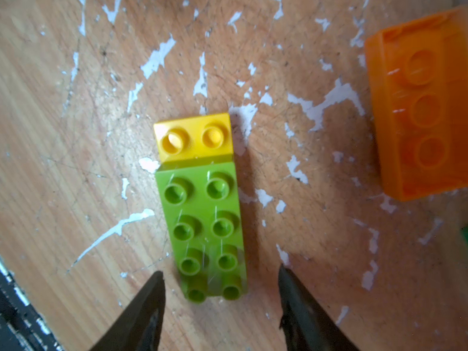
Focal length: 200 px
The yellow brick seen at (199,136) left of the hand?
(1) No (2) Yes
2
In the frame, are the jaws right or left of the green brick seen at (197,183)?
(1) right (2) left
1
